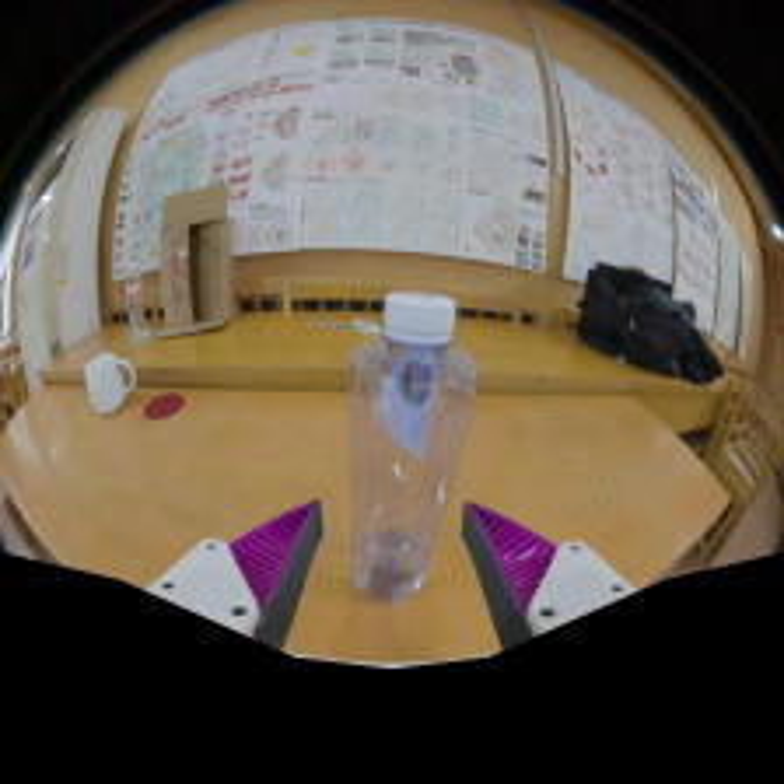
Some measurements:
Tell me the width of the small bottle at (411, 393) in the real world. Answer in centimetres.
5.4
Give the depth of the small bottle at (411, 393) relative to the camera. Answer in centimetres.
12.7
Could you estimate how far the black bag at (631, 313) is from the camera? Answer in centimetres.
64.4
